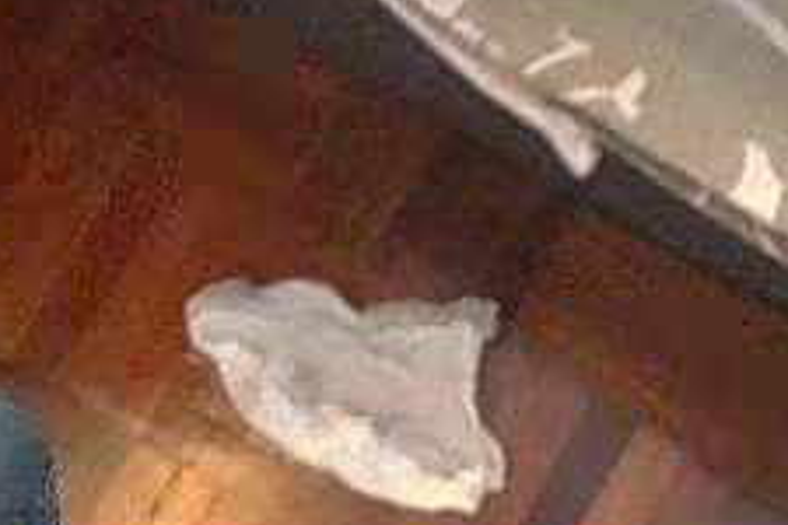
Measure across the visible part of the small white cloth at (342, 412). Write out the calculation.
True span ≈ 8.2 cm
Edge pixels: (336, 476), (353, 306)
Span in the image = √((353 - 336)² + (476 - 306)²) = 171 px
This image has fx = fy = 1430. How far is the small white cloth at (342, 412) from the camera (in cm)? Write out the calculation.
Depth = focal length · true span / span in the image = 1430 · 8.2 / 171 = 68.6 cm
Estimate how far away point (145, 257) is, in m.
0.70
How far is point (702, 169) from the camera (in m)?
0.40
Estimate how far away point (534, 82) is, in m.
0.43
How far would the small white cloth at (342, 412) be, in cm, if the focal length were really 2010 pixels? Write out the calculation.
Depth = focal length · true span / span in the image = 2010 · 8.2 / 171 = 96.4 cm
